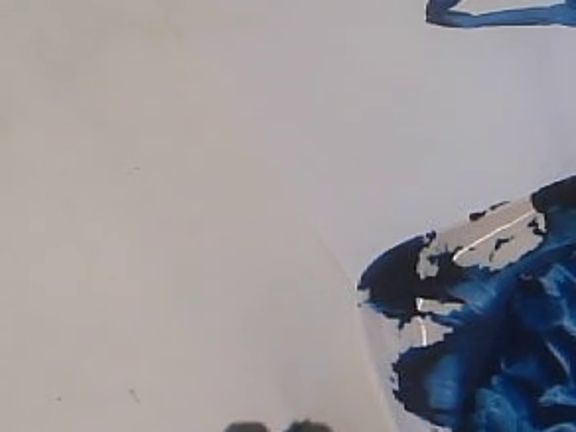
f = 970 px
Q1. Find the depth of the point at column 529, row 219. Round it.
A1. Depth: 42 cm.

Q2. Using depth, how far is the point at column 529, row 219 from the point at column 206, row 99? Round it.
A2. Somewhere around 17 cm.

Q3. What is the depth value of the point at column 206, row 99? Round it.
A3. It's 49 cm away.

